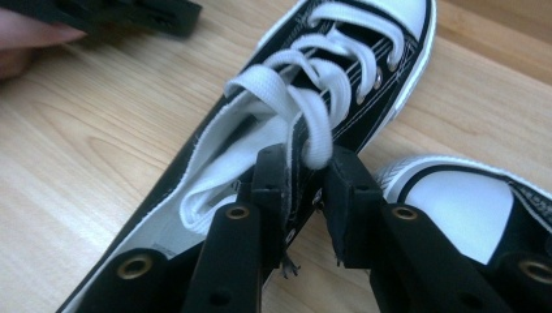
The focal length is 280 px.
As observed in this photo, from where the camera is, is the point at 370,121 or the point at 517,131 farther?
the point at 517,131

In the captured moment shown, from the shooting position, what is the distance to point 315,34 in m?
0.131

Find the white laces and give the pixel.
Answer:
(313, 91)

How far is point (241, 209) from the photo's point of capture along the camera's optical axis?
7.4 cm

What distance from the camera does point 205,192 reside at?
0.359 feet

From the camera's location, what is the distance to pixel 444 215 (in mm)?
113

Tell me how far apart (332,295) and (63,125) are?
19.4 centimetres

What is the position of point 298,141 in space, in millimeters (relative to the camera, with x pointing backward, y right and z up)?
(-102, 9, 6)

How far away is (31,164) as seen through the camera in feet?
0.565

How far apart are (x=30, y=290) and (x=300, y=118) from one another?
171mm

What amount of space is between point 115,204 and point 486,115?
23.5cm

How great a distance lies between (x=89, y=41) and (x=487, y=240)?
10.30 inches

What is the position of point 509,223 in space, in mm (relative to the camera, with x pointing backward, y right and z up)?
(-111, 93, -26)

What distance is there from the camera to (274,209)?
0.078 metres

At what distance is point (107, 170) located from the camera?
0.561 feet

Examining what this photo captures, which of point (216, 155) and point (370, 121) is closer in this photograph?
point (216, 155)

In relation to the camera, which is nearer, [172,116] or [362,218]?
[362,218]

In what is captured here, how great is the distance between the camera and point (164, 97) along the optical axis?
0.187m
